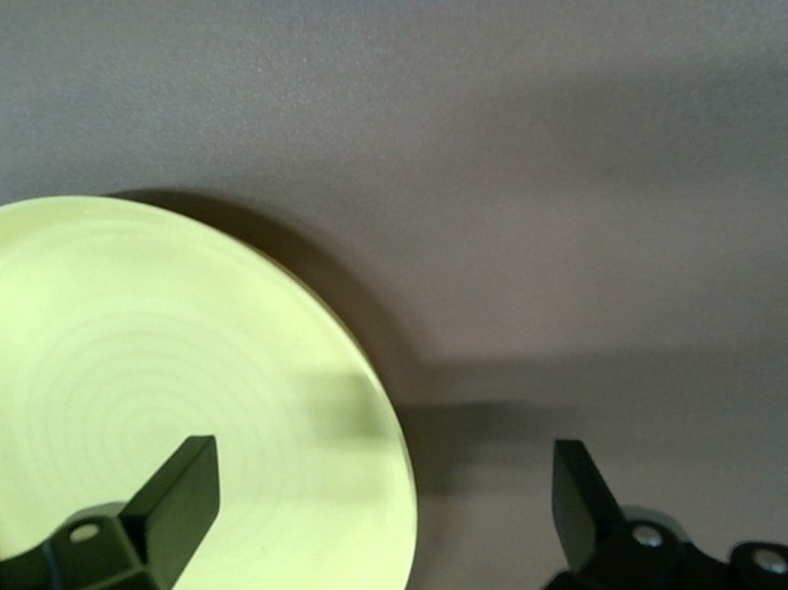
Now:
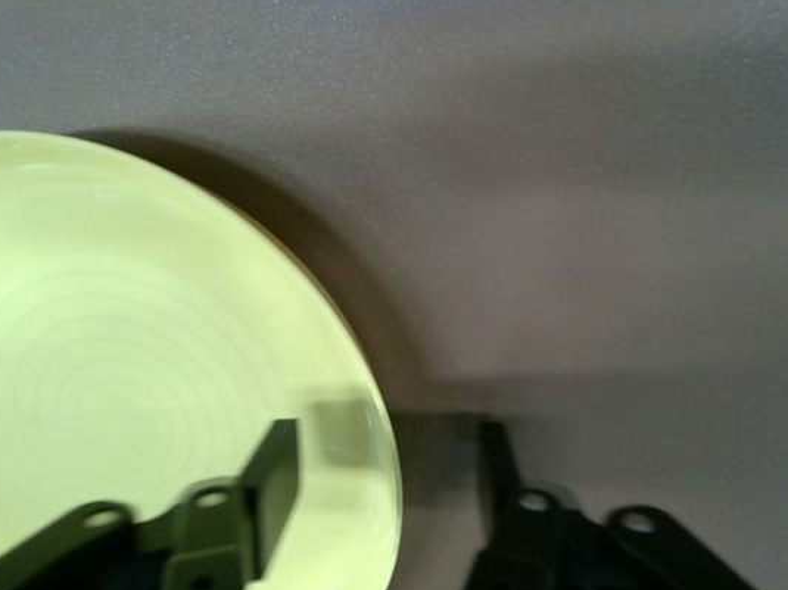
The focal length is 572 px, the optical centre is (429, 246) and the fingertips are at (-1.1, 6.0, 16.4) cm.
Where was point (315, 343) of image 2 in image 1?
[325, 351]
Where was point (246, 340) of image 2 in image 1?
[263, 353]
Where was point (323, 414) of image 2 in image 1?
[334, 413]
